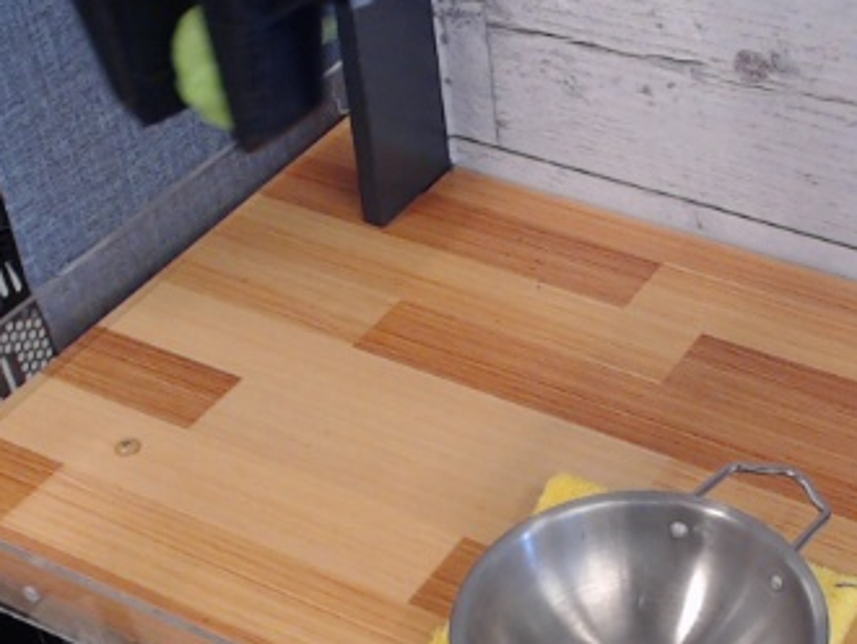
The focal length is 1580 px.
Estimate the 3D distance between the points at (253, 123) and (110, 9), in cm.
4.2
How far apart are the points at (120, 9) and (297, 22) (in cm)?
4.0
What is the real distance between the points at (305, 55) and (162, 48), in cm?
3.7
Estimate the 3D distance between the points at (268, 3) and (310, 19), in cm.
2.0
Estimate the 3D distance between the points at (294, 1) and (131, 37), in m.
0.05
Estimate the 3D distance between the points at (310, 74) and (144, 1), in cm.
4.2
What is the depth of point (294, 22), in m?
0.36
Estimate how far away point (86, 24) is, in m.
0.36
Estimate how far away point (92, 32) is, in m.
0.36
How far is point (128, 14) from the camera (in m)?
0.36
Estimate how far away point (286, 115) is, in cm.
36.8
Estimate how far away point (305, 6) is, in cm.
35.7
